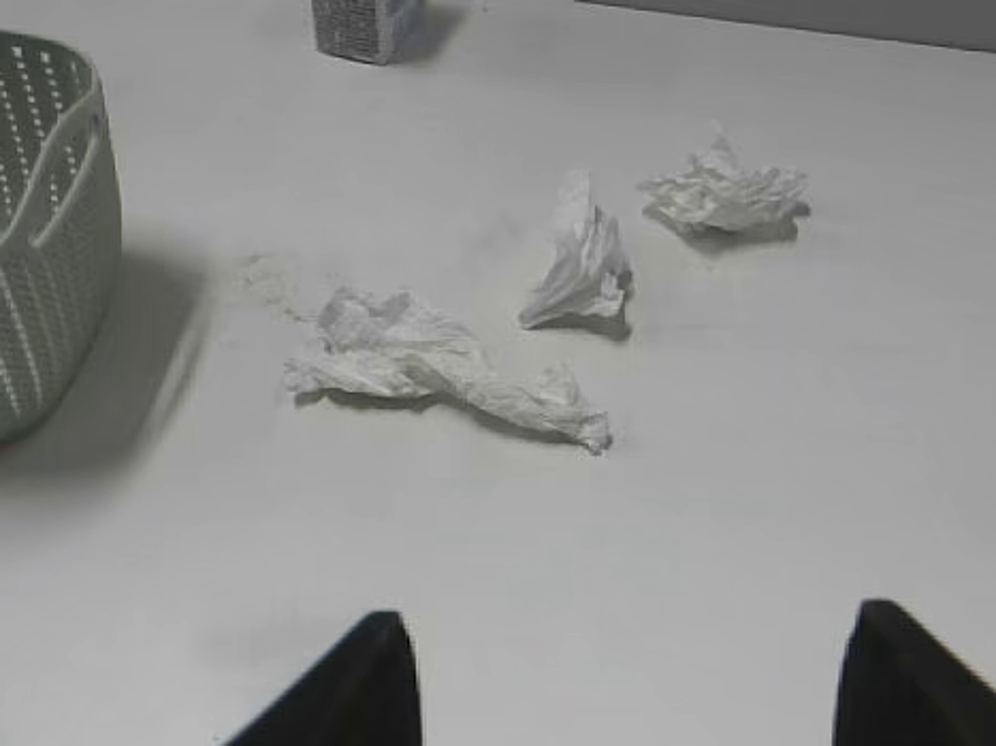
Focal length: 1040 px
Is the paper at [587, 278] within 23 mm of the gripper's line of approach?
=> Nope.
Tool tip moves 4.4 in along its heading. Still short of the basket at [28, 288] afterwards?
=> Yep.
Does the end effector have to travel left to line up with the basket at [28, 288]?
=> Yep.
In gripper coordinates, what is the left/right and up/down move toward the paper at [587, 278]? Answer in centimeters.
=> left: 1.5; down: 3.7
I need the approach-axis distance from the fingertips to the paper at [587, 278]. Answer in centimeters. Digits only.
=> 34.8
